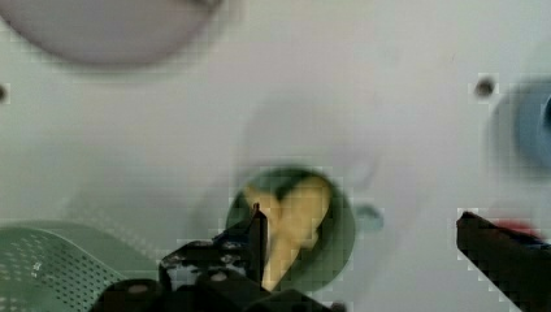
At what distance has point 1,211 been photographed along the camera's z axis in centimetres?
42.0

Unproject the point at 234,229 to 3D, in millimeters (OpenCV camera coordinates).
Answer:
(-16, 27, 137)

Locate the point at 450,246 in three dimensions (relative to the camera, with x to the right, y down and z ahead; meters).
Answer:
(0.166, 0.093, 0.397)

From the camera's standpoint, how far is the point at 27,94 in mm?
420

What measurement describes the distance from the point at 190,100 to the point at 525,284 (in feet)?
1.144

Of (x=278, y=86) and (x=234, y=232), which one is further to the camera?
(x=278, y=86)

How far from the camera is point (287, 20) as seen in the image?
410 mm

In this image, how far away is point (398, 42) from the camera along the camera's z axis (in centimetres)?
40.8

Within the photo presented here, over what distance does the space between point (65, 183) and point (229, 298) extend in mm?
390

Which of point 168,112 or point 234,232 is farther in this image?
point 168,112

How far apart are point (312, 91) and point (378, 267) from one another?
18.8cm

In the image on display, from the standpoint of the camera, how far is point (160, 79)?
0.413m

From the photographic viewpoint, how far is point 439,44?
0.407 m

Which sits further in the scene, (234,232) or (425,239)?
(425,239)

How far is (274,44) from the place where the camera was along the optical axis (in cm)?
41.1

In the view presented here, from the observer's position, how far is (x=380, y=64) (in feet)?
1.340

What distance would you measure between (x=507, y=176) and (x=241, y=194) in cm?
26.7

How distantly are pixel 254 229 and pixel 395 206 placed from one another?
0.289m

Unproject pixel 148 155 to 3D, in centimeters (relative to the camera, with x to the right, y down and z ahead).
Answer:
(-13.7, 0.4, 41.5)

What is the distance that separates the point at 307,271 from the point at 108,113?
261 mm

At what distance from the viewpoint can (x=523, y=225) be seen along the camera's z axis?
399 mm
